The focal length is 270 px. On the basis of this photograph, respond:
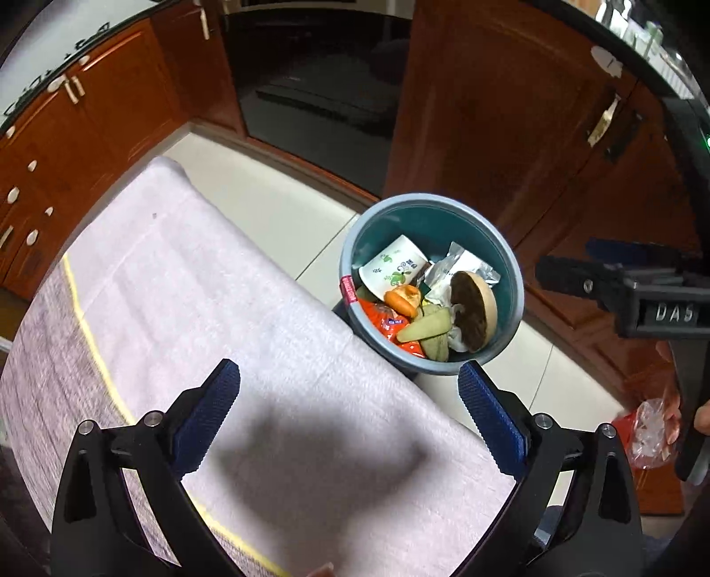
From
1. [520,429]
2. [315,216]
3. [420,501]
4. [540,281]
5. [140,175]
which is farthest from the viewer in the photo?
[315,216]

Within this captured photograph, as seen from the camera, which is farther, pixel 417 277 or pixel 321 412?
pixel 417 277

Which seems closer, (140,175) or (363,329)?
(363,329)

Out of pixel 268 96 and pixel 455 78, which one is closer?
pixel 455 78

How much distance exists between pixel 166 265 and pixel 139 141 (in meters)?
1.21

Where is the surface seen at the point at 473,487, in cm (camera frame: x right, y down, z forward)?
(10.5, 16.5, 16.2)

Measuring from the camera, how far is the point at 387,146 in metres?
0.58

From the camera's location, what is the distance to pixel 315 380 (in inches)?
7.91

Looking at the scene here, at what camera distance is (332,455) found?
0.18m

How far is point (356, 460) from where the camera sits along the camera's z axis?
0.18 meters

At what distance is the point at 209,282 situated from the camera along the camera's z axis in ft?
0.76

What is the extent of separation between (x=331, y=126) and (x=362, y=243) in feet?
1.51

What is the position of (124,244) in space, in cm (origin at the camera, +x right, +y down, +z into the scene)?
(-27.2, -5.4, 25.0)

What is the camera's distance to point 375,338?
26.3 centimetres

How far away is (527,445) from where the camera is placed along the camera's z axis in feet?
0.18

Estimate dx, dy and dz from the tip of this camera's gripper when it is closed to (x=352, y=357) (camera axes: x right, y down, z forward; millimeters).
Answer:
(5, 19, 78)

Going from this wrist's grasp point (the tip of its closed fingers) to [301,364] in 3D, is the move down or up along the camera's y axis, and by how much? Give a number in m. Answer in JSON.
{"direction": "down", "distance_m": 0.025}

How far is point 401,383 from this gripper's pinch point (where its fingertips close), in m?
0.09

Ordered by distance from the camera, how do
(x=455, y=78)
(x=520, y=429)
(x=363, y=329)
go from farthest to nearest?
(x=455, y=78) → (x=363, y=329) → (x=520, y=429)

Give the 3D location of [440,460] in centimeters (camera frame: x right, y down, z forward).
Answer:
(7.4, 13.6, 17.4)

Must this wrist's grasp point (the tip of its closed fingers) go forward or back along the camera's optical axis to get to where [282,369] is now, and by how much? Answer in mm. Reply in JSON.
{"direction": "forward", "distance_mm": 73}

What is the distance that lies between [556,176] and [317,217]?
708mm

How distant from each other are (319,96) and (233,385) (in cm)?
68.9

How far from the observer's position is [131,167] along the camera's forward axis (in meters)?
0.91

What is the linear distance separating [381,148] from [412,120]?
0.13 m

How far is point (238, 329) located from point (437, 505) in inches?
8.75

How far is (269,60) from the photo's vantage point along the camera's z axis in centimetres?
51.5
